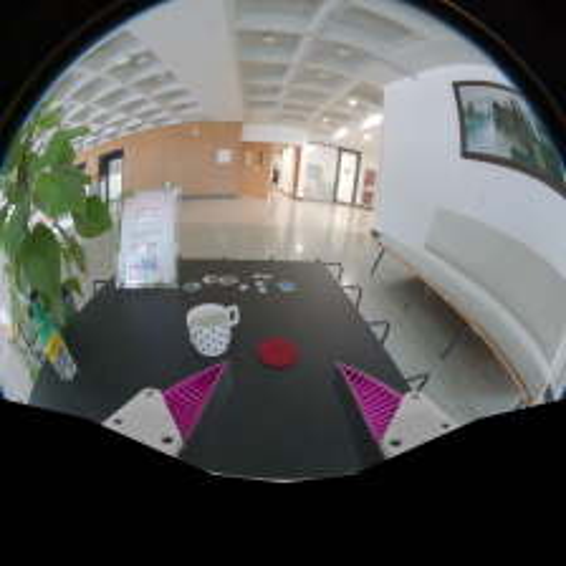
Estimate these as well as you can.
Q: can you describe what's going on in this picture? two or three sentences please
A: a gripper with two pink fingers is reaching over a black table in a bright indoor lobby. on the table there's a white mug, a red round coaster, some small sticker-like items and a sign in a clear stand. a leafy plant is on the left, and a long bench sits under a framed picture on the right.
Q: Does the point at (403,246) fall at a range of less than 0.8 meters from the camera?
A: no
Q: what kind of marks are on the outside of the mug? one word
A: dots
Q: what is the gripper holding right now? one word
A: nothing
